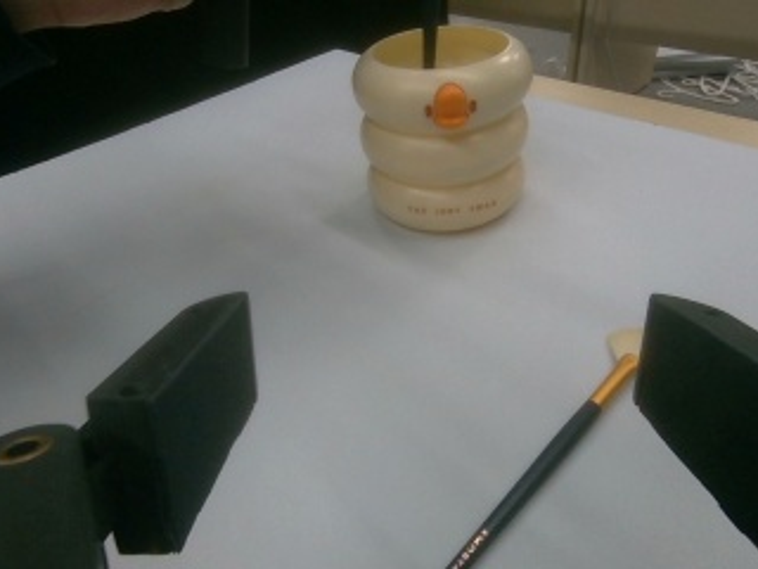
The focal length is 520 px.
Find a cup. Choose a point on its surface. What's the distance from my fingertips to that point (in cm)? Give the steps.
Where the fingertips would meet: pixel (437, 314), depth ≈ 11.2 cm
Cup: pixel (444, 112), depth ≈ 26.1 cm
Forward = object depth - fingertip depth = 26.1 - 11.2 = 14.9 cm
Right of the fingertips ≈ 1.5 cm
Down from the fingertips ≈ -9.3 cm
Total distance = √(forward² + right² + down²) = √(14.9² + 1.5² + (-9.3)²) = 17.6 cm
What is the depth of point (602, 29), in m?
1.567
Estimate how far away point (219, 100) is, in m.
0.528
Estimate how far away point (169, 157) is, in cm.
44.1
